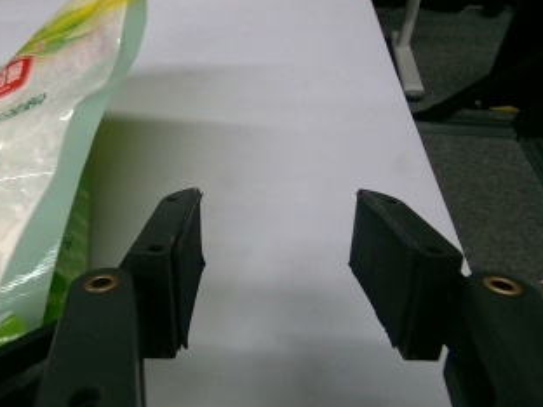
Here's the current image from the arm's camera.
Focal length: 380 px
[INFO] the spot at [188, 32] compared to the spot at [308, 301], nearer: The spot at [308, 301].
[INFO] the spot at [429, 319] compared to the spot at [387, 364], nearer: The spot at [429, 319].
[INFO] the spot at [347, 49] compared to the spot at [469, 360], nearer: The spot at [469, 360].
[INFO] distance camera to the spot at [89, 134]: 98 millimetres.
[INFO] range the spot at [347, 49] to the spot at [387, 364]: 211 millimetres.
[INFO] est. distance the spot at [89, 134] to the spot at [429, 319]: 92 millimetres.
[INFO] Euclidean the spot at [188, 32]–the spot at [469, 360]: 290 millimetres.
